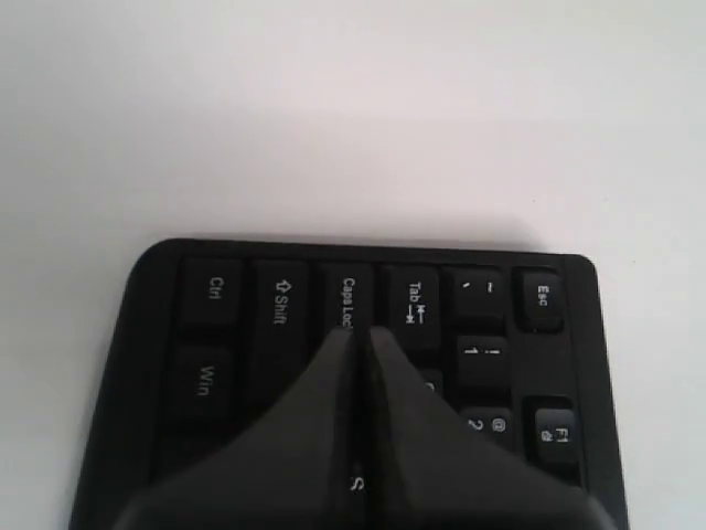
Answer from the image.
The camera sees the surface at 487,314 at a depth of 156 millimeters.
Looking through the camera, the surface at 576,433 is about 148 millimeters away.
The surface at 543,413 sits 148 millimeters from the camera.
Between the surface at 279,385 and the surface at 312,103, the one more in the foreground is the surface at 279,385.
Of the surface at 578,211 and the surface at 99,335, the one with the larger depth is the surface at 578,211.
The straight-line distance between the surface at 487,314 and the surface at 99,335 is 114 millimeters.
